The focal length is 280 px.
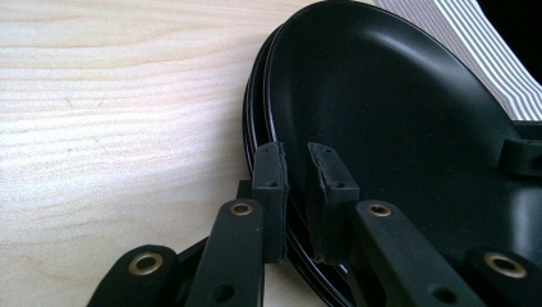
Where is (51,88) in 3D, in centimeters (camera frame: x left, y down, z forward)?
(10.6, -3.1, 13.3)

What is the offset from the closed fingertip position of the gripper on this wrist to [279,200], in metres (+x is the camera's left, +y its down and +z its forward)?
(0.007, 0.005, -0.037)

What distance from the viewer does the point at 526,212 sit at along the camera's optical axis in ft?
0.577

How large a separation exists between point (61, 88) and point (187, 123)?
61mm

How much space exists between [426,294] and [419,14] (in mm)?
410

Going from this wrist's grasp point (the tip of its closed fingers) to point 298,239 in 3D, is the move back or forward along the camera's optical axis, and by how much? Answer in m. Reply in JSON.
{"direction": "back", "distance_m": 0.018}

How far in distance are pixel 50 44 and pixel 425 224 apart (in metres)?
0.223

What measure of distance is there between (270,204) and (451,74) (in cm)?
20.1

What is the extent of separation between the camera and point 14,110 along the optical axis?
123mm

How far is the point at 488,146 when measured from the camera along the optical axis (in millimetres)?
198

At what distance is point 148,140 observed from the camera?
0.143 metres

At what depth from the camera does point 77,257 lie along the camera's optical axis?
0.111 meters

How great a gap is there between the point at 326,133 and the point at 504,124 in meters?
0.146

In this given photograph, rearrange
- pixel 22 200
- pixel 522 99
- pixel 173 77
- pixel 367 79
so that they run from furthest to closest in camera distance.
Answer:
1. pixel 522 99
2. pixel 367 79
3. pixel 173 77
4. pixel 22 200

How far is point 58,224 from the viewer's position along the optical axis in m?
0.113

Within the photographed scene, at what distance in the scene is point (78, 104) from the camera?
13.6cm

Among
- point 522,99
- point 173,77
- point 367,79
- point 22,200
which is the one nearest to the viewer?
point 22,200

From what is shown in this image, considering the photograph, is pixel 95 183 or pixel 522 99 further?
pixel 522 99

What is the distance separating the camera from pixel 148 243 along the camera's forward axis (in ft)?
0.406

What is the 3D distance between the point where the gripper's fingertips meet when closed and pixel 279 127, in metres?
0.022

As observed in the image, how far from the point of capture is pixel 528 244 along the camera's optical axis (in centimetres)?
16.6

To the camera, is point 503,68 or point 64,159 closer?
point 64,159

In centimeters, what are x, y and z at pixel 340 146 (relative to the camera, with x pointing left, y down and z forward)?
(-4.0, -0.4, 16.1)

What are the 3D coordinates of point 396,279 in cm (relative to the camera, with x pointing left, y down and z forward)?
(-2.3, 2.3, 5.1)

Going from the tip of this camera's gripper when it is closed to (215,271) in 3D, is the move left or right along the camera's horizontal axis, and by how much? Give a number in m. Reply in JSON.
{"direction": "left", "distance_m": 0.020}

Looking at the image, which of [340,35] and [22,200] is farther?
[340,35]

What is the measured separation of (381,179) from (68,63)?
181 mm
